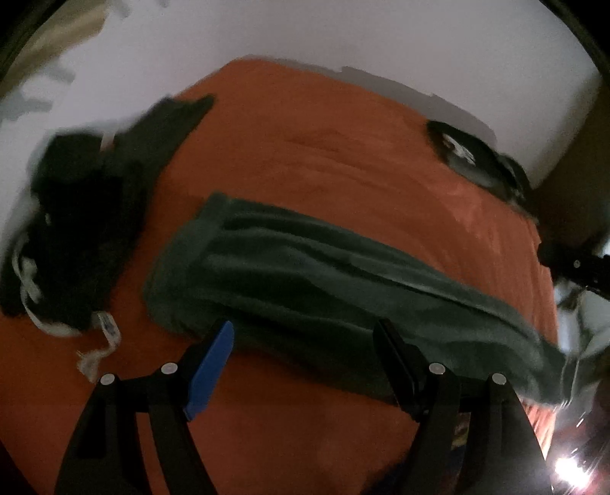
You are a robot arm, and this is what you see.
> Along the viewing direction, how far away is the long green garment @ column 305, row 274? Round it.
About 28 centimetres.
> I'd like the distance from the camera to pixel column 241, row 358. Round it.
About 26 centimetres from the camera.
> camera to pixel column 397, row 216 distance pls
Round it.
Estimated at 45 centimetres.
> Pixel column 429, row 153 — depth? Round it.
About 63 centimetres.
> Compute the depth of pixel column 349, row 343 in camera coordinates. Round it.
25 centimetres or so.
> Distance of pixel column 371, row 120 from the lens? Round it.
It's 66 centimetres away.
> which is deeper pixel column 353, row 332 or pixel column 148, row 102
Pixel column 148, row 102 is the farther one.
> Using depth, how far is pixel column 353, row 332 from the long green garment @ column 305, row 274? Round it.
My estimate is 9 centimetres.
